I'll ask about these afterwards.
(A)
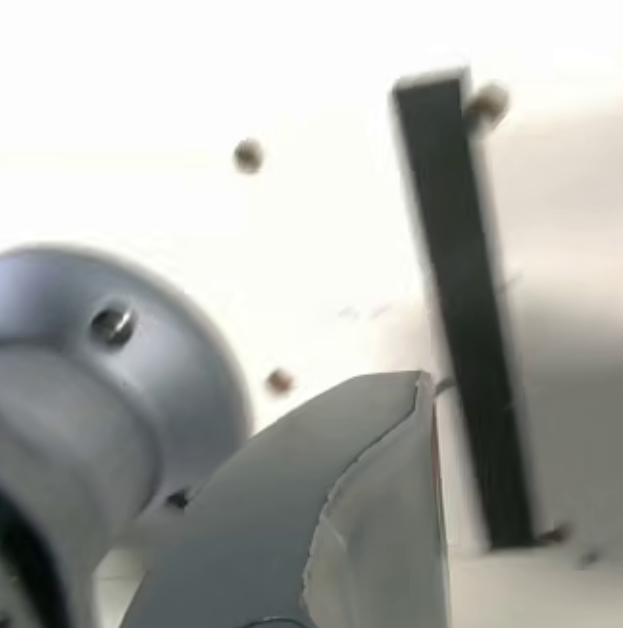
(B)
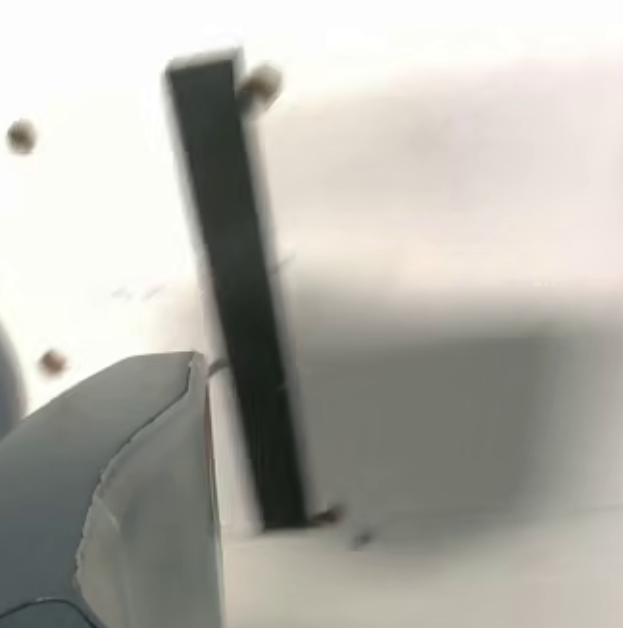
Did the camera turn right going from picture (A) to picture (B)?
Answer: Yes
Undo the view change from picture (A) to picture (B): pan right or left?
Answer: Left
